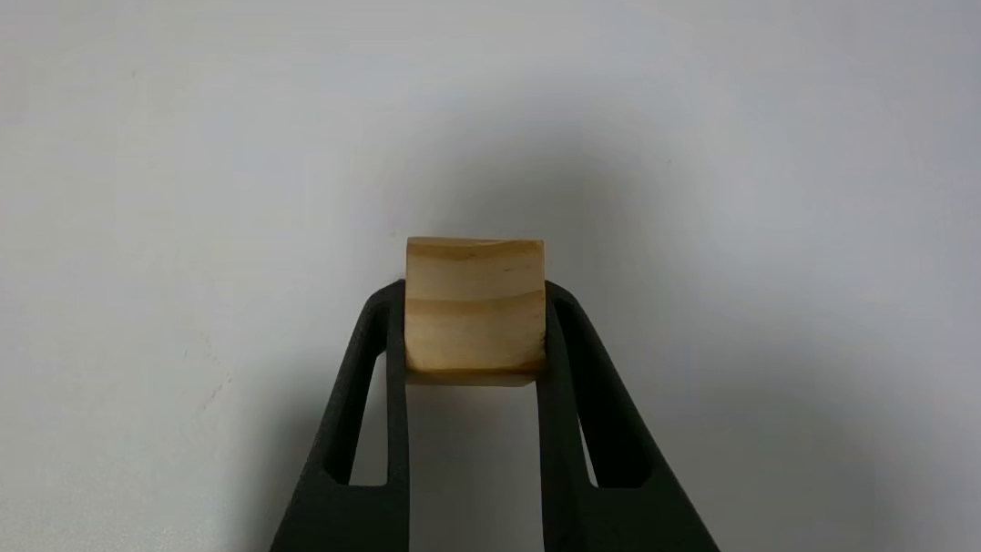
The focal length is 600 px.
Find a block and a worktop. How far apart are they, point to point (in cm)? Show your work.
Block: pixel (473, 305), depth ~ 11.9 cm
Worktop: pixel (53, 269), depth ~ 14.6 cm
Difference across the image ~ 10.2 cm
Depth difference = 14.6 - 11.9 = 2.7 cm
Distance = sqrt(difference across the image**2 + depth difference**2) = sqrt(10.2**2 + 2.7**2) = 10.6 cm
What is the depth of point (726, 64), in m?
0.206
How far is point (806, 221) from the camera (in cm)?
19.2
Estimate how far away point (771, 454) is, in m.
0.166
